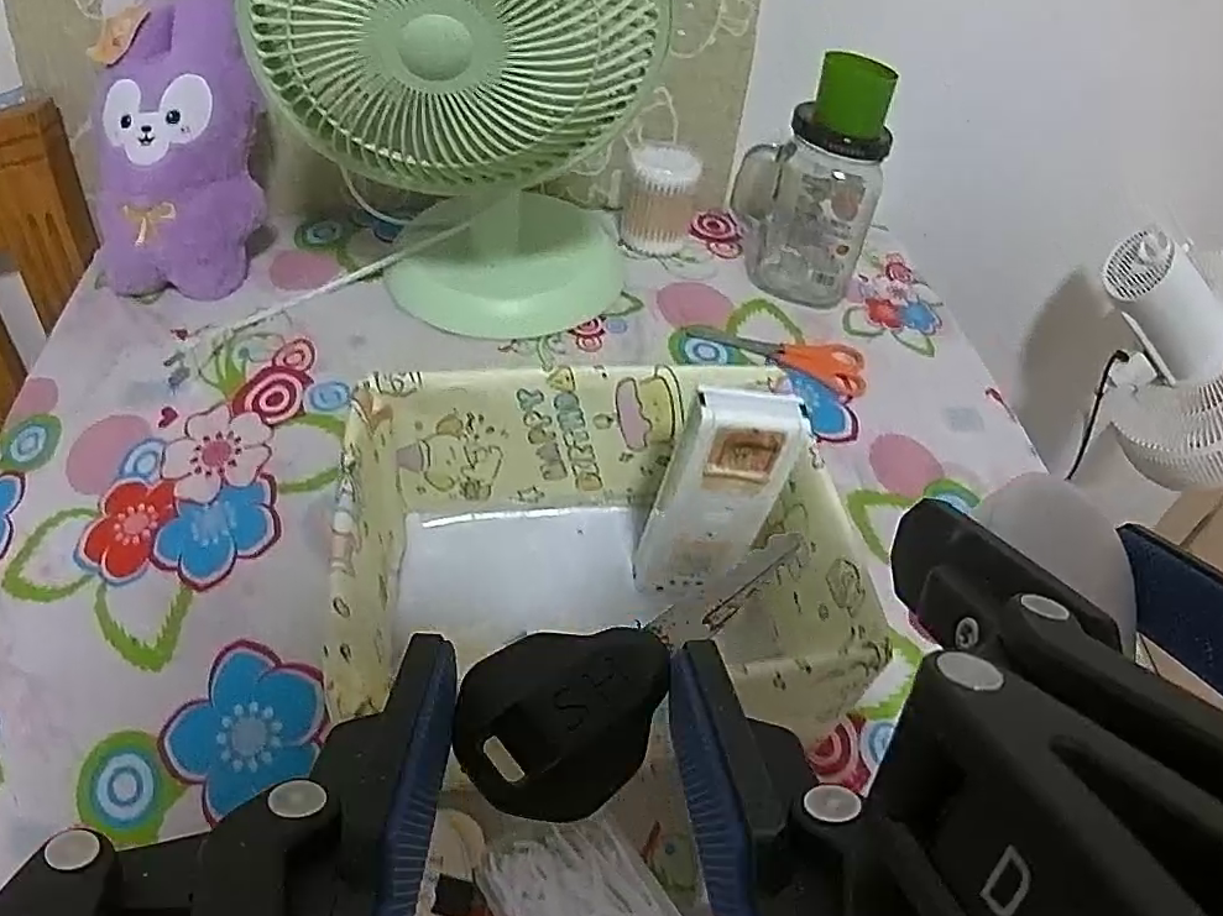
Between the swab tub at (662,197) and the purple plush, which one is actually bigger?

the purple plush

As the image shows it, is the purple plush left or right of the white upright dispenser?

left

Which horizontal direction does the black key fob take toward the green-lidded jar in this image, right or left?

right

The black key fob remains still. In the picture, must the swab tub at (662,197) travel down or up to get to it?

down

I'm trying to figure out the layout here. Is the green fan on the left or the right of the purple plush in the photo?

right

